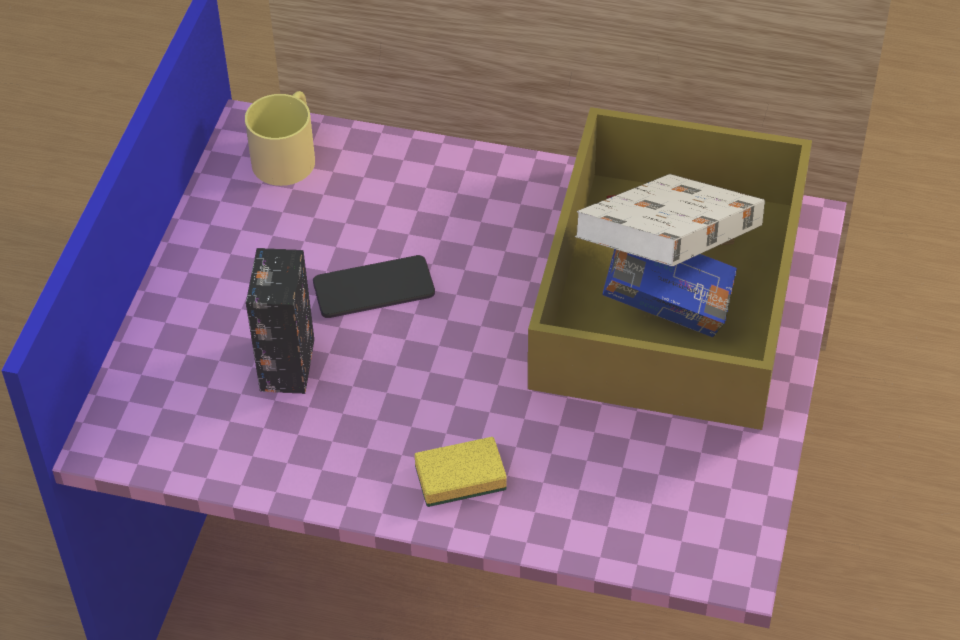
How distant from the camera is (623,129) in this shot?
269.4 cm

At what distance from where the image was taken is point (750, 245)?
2685 millimetres

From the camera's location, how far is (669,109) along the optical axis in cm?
302.5

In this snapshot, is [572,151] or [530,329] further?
[572,151]

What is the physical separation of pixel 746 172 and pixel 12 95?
1669 mm

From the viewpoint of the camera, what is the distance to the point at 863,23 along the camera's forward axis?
9.212 feet

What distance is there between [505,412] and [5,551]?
1.014 metres

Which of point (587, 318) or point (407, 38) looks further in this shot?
point (407, 38)

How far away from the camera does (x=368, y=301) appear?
262.4cm

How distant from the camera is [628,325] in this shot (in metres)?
2.597

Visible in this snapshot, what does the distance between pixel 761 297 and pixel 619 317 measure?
19.1 centimetres

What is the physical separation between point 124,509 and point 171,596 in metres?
0.331

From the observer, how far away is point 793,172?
8.801 feet

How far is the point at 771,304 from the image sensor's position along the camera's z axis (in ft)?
8.586

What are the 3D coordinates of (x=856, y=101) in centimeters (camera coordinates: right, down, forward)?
(55.2, -32.0, 292.0)

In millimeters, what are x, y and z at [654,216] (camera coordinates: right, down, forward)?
(217, -129, 2479)

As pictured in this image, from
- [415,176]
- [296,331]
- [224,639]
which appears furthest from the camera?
[224,639]

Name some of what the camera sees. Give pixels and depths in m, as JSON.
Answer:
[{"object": "book", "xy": [670, 219], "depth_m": 2.471}, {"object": "mug", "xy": [280, 138], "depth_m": 2.705}]
